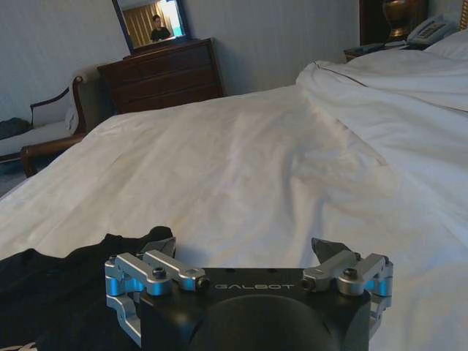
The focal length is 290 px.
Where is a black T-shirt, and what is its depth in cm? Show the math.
Position in the image: (161, 34)
Edge pixels: (150, 37), (168, 31)
Span in pixels = √((168 - 150)² + (37 - 31)²) = 19 px
Real span ≈ 20.8 cm
Distance = focal length × real span / span in pixels = 290 × 20.8 / 19 = 317.5 cm
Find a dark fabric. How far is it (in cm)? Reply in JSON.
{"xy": [13, 127], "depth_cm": 324.2}
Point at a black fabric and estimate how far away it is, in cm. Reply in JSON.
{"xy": [53, 297], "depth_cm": 44.2}
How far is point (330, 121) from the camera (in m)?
0.870
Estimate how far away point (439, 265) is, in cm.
35.8
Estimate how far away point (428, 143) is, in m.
0.492
